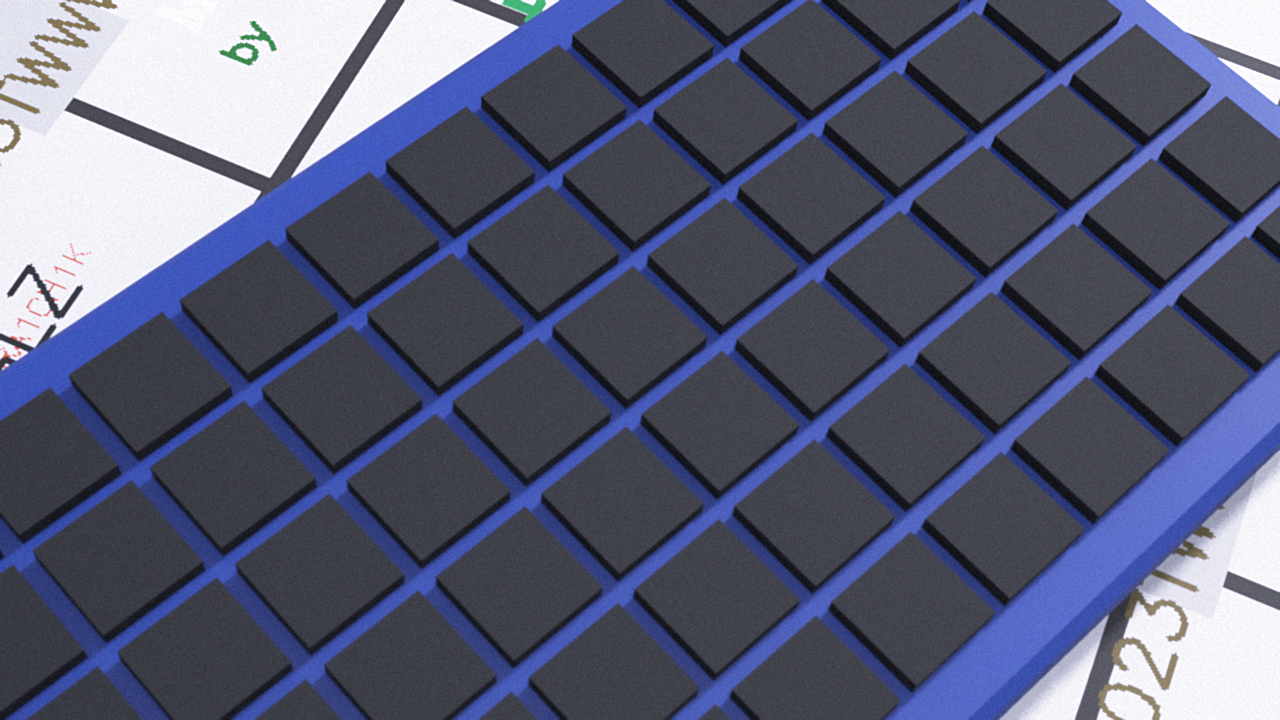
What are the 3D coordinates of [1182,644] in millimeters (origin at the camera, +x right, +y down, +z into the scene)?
(79, 41, 288)

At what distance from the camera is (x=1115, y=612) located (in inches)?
11.40

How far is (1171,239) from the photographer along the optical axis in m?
0.302

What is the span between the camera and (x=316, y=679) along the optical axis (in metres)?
0.261

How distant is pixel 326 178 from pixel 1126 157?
125 millimetres

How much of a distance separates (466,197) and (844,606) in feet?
0.275

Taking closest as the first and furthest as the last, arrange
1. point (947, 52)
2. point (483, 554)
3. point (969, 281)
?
point (483, 554), point (969, 281), point (947, 52)

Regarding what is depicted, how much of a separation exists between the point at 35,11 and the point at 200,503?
4.17 inches

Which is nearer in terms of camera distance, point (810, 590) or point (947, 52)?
point (810, 590)

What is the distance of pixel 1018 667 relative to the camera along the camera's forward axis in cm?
26.9

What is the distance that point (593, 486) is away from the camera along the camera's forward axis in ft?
0.900

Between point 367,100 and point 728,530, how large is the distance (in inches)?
4.00

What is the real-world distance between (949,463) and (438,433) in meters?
0.072

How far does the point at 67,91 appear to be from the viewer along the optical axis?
1.053 feet

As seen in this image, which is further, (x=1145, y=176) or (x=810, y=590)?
(x=1145, y=176)

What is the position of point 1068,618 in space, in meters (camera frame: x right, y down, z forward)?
(0.059, 0.036, 0.273)

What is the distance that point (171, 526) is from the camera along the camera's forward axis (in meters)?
0.266

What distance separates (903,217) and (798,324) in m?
0.026

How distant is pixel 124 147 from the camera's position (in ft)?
1.038

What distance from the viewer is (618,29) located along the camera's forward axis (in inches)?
12.37

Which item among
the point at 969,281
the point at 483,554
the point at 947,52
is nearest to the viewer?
the point at 483,554

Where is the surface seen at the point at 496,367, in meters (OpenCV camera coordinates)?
(-0.021, 0.001, 0.286)
